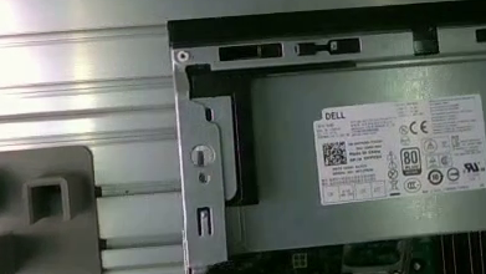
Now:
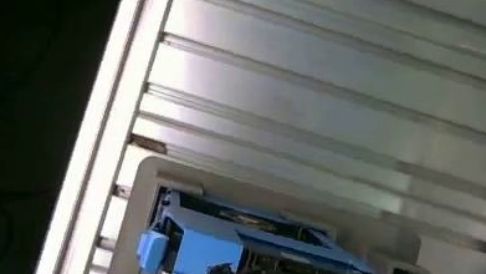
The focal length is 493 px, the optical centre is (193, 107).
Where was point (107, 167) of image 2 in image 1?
out of view
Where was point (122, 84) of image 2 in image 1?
out of view
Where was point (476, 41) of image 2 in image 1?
out of view
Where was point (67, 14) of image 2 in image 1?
out of view
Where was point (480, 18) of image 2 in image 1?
out of view
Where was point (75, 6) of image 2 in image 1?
out of view
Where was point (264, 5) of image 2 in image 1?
out of view
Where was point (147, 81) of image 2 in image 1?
out of view
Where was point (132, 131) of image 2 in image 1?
out of view
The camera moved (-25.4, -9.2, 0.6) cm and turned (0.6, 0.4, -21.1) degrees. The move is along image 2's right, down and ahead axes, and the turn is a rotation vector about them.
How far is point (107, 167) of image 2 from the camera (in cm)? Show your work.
Match in image 1: out of view, so can't triangulate
Depth ≈ 36.6 cm
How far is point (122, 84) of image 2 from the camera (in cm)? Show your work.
Match in image 1: out of view, so can't triangulate
Depth ≈ 37.3 cm
